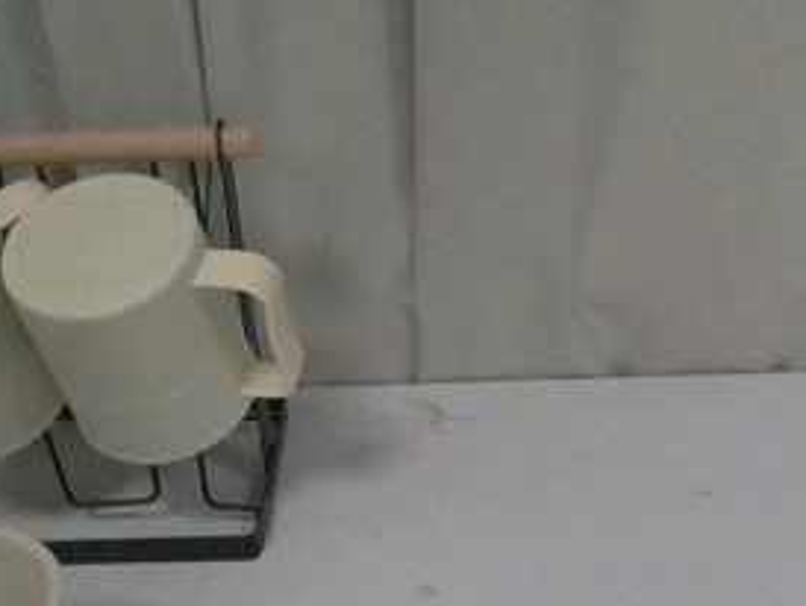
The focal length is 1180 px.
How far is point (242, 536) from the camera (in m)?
0.527
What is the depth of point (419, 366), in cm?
64.6
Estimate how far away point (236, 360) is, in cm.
48.1
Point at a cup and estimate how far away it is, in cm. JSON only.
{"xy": [116, 283], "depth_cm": 42.9}
